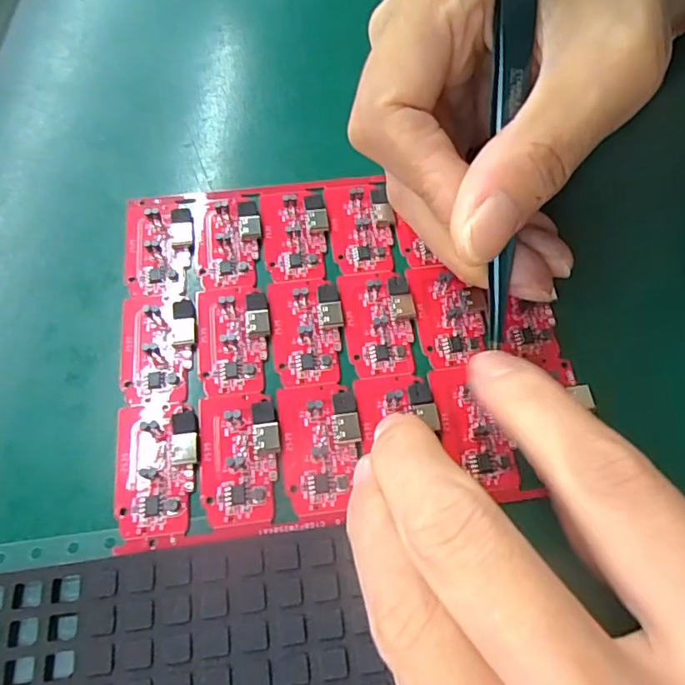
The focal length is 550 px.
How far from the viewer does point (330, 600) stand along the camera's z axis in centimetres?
13.3

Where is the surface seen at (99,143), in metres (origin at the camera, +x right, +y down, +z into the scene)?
(-0.088, -0.072, 0.199)

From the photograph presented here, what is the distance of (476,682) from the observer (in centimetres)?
8.5

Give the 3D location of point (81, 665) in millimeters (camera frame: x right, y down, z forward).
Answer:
(-61, 75, 127)

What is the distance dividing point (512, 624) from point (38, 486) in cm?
12.5

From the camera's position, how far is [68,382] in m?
0.159

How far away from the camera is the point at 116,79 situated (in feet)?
0.703

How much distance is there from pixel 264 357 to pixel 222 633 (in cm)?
7.3

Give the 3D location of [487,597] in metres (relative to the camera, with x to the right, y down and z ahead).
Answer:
(0.023, 0.039, 0.085)

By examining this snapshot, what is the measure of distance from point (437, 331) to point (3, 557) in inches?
5.18

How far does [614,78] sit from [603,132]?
0.012 metres

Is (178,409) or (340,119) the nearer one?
(178,409)

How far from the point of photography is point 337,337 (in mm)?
166

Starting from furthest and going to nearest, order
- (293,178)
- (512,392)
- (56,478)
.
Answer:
(293,178)
(56,478)
(512,392)

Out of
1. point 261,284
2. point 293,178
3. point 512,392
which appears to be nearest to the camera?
point 512,392

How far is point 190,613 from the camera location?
0.430ft

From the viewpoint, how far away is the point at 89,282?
0.571 ft

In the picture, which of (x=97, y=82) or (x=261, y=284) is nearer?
(x=261, y=284)

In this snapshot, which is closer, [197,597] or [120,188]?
[197,597]

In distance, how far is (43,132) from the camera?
0.201 m

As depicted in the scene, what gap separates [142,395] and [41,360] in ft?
0.110

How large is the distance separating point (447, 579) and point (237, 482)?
7.4 cm

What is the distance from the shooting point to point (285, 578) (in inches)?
5.32
